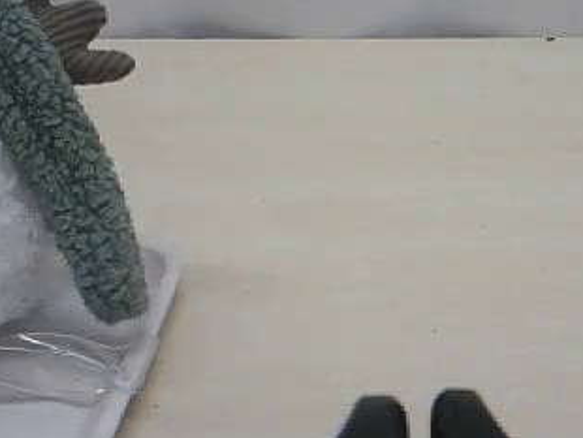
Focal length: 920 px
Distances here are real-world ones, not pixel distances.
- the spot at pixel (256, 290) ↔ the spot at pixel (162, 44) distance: 327 mm
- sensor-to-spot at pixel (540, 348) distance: 407 mm
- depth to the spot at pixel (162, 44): 724 mm
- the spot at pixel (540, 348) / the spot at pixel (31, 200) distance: 223 mm
